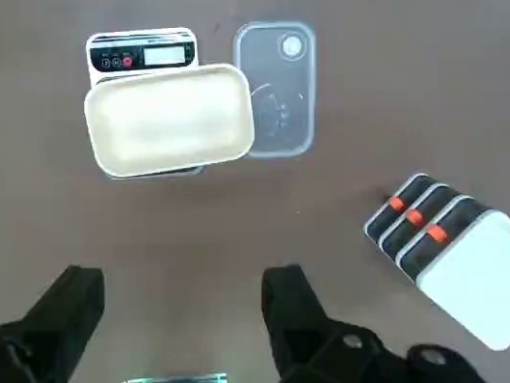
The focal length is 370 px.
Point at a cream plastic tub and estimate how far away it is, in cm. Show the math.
Location: (179, 118)
Opposite edges: (90, 133), (250, 105)
Apparent size = √((250 - 90)² + (133 - 105)²) = 162 px
Actual size ≈ 20.0 cm
Depth = focal length × actual size / apparent size = 370 × 20.0 / 162 = 45.7 cm
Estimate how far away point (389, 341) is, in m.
0.662
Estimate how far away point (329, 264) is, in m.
0.616
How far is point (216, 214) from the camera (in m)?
0.584
